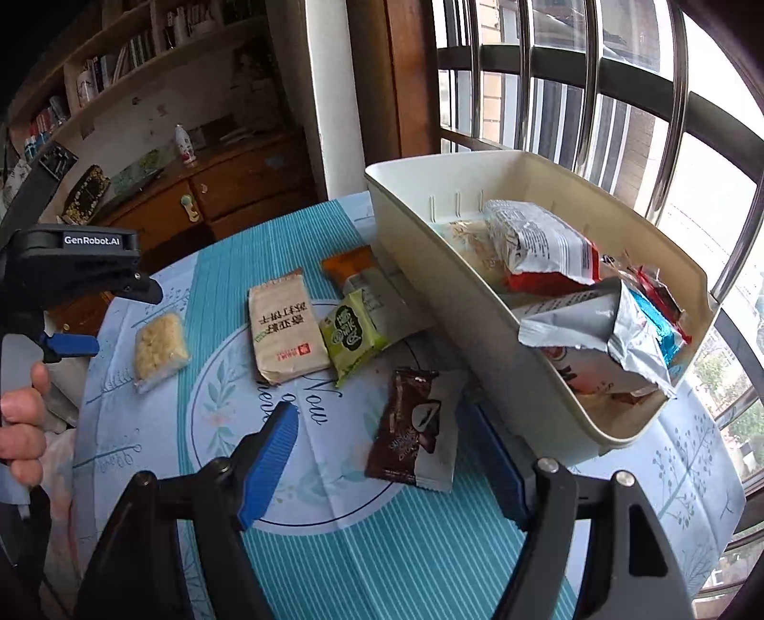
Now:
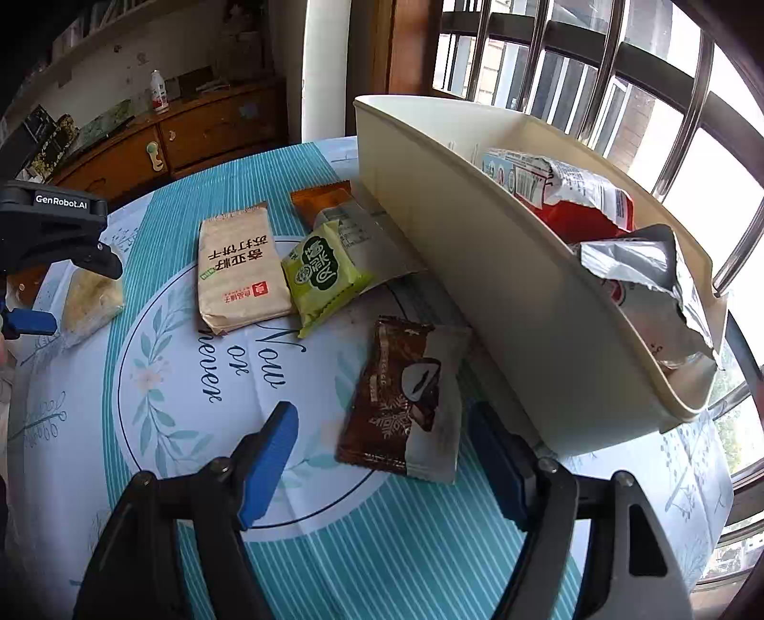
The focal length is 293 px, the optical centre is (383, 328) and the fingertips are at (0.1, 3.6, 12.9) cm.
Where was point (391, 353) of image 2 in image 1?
[404, 395]
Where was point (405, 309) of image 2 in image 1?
[417, 358]
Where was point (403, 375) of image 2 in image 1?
[413, 413]
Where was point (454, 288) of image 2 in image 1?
[455, 339]
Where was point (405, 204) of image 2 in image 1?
[413, 266]
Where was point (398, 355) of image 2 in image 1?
[410, 397]
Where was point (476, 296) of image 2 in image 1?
[469, 348]
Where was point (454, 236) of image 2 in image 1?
[449, 300]
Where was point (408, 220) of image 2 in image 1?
[417, 279]
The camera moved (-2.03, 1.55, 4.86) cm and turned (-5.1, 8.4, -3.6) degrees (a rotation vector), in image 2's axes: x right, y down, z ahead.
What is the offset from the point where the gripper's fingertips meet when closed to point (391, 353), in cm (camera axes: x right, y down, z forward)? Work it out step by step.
In image 1: (404, 395)
Lens distortion: small
Without the rotation = (404, 395) rotated by (5.1, -8.4, 3.6) degrees = (358, 368)
Shift in x = 358 − 391 = -33 px
Pixels from centre = 358 − 383 = -25 px
Depth = (focal length × move right − pixels from centre × move ahead) / shift = (293 × (-2.03) − (-25) × 4.86) / (-33) = (-594.79 − (-121.5)) / (-33) = -473.29 / (-33) = 14.3 cm
Right of the camera = (x − centre x) × depth / focal length = (391 − 383) × 14.3 / 293 = 0.4 cm
Down from the camera = (y − centre y) × depth / focal length = (353 − 328) × 14.3 / 293 = 1.2 cm
Offset = (right, down, depth) − fingertips = (0.4, 1.2, 14.3) − (0.1, 3.6, 12.9) = (0.3, -2.4, 1.4) cm
Between the fingers? no
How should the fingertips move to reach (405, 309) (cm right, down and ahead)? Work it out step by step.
In image 1: (417, 358)
Lens distortion: small
Without the rotation = (417, 358) rotated by (5.1, -8.4, 3.6) degrees = (373, 332)
Shift in x = 373 − 405 = -32 px
Pixels from centre = 373 − 383 = -10 px
Depth = (focal length × move right − pixels from centre × move ahead) / shift = (293 × (-2.03) − (-10) × 4.86) / (-32) = (-594.79 − (-48.6)) / (-32) = -546.19 / (-32) = 17.1 cm
Right of the camera = (x − centre x) × depth / focal length = (405 − 383) × 17.1 / 293 = 1.3 cm
Down from the camera = (y − centre y) × depth / focal length = (309 − 328) × 17.1 / 293 = -1.1 cm
Offset = (right, down, depth) − fingertips = (1.3, -1.1, 17.1) − (0.1, 3.6, 12.9) = (1.2, -4.7, 4.2) cm
Between the fingers? no
